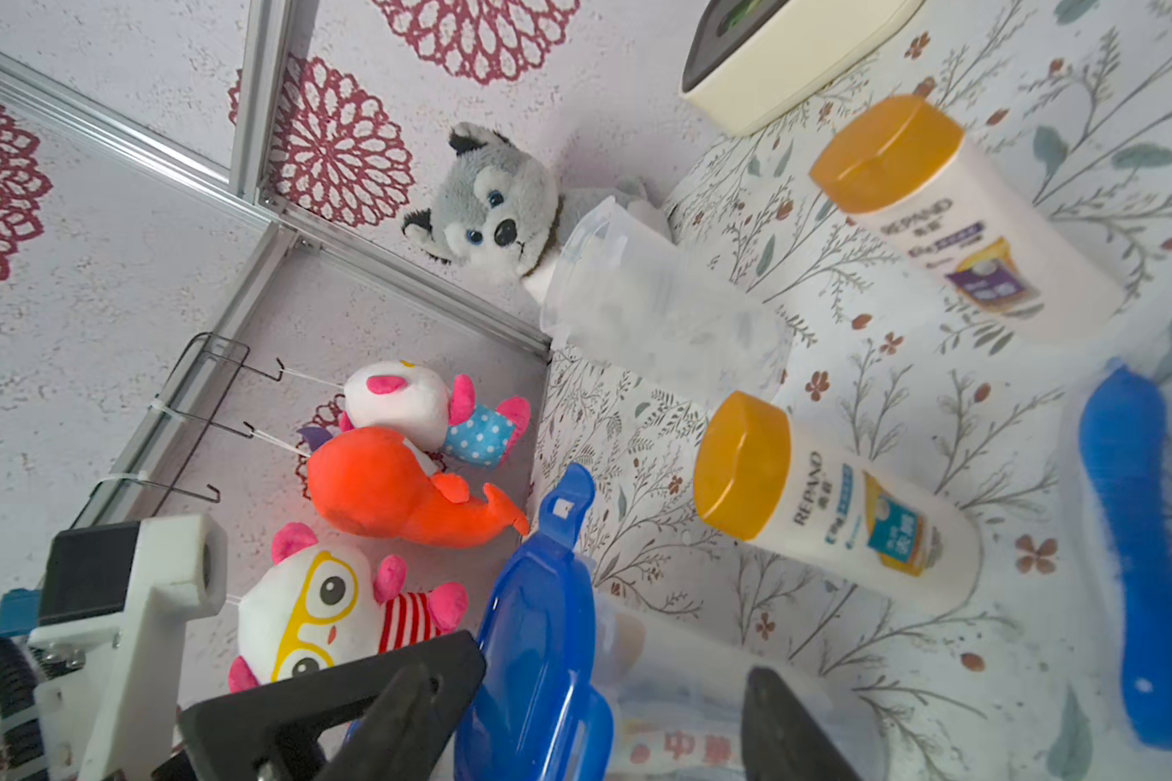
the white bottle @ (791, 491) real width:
1.5in
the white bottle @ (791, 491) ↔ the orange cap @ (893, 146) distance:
4.0in
